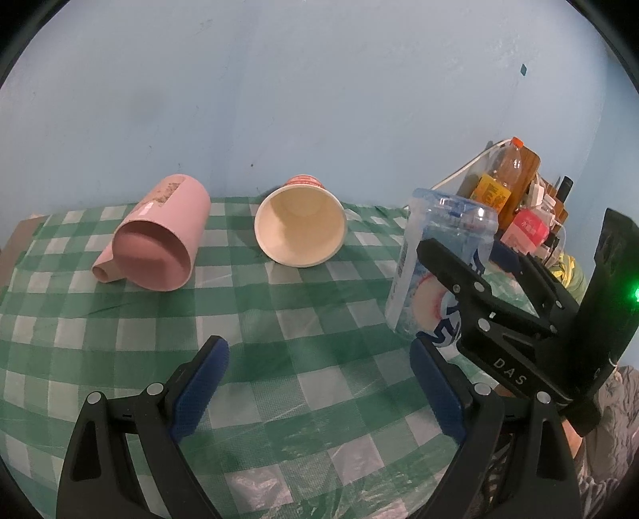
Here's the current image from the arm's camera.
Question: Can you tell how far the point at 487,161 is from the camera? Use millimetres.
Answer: roughly 463 millimetres

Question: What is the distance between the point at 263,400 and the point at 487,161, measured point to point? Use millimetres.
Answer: roughly 666 millimetres

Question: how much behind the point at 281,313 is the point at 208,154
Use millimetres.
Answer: roughly 65 millimetres

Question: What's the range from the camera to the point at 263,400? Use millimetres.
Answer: roughly 148 millimetres

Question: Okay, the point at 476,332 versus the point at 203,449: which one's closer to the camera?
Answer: the point at 476,332

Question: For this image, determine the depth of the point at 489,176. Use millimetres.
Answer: roughly 438 millimetres

